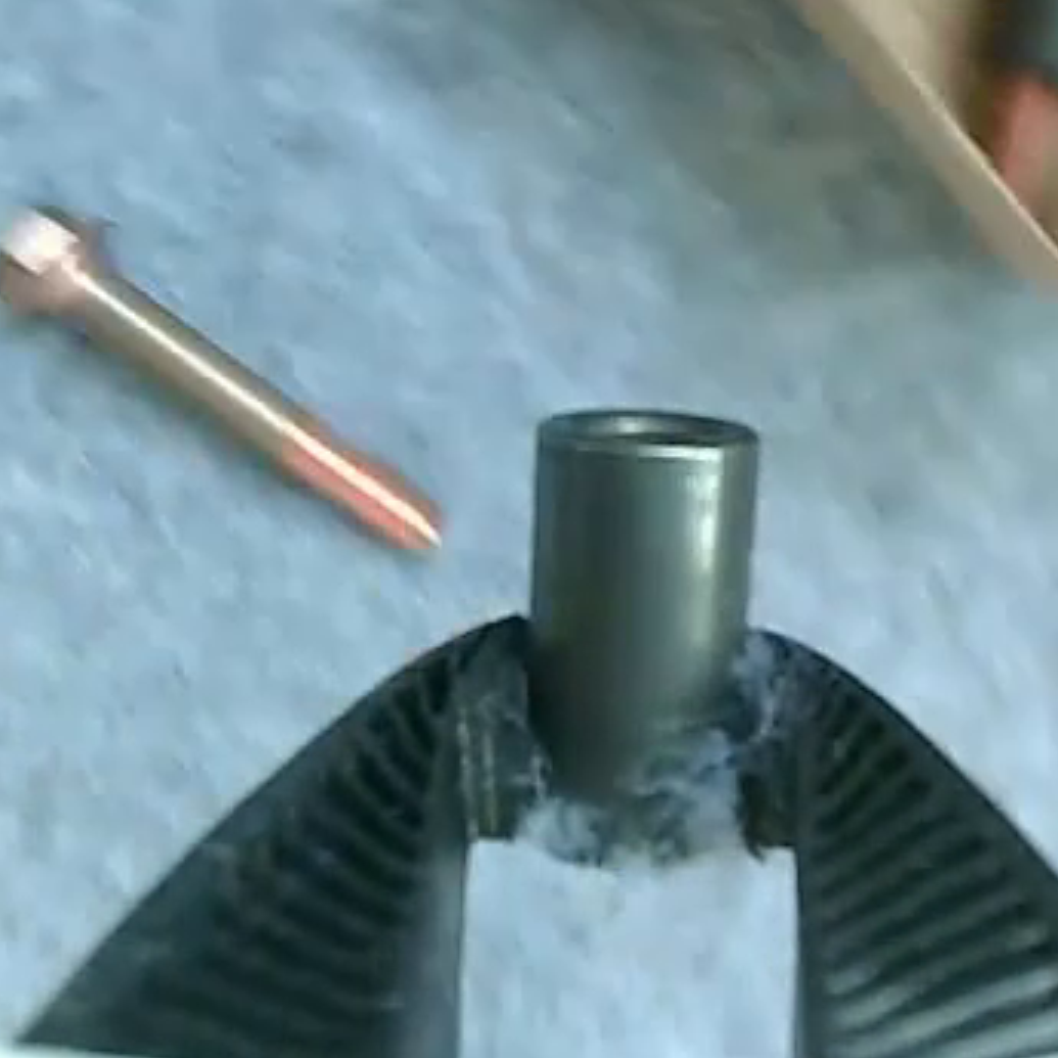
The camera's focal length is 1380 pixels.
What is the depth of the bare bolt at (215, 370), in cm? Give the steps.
Physical size ≈ 7.4 cm
Edges: (0, 235), (437, 509)
Size in pixels = √((437 - 0)² + (509 - 235)²) = 516 px
Distance = focal length · physical size / size in pixels = 1380 · 7.4 / 516 = 19.8 cm
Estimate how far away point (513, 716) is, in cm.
10.7
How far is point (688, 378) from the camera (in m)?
0.211
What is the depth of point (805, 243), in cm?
20.7
